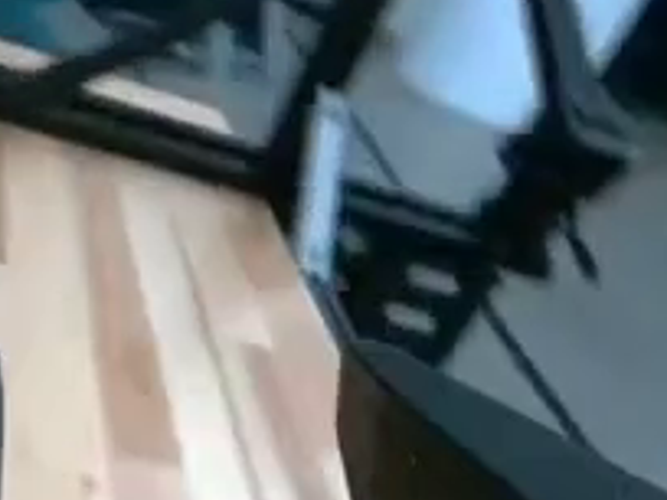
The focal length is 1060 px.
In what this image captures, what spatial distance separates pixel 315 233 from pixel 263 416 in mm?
255

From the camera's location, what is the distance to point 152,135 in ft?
2.907

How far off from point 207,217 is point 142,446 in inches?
12.66

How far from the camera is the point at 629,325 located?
4.197 meters

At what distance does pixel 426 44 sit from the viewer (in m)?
5.243

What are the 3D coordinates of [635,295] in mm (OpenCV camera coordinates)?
(1131, 173, 4539)

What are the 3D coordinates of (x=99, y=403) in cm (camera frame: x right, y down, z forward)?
(-12.5, 8.3, 56.1)

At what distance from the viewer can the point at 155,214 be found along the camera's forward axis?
794mm

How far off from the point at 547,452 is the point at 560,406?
3340mm

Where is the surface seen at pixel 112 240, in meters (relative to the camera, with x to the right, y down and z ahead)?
(-0.154, -0.006, 0.729)

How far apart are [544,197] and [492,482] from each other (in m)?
0.953

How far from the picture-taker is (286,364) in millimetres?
698

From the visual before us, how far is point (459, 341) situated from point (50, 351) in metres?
0.558

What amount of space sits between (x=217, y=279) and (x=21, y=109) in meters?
0.223

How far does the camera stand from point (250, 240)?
0.842 m

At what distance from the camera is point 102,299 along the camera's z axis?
0.654 meters

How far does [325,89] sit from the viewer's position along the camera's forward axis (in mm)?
890

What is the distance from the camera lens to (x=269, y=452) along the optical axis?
0.602 metres
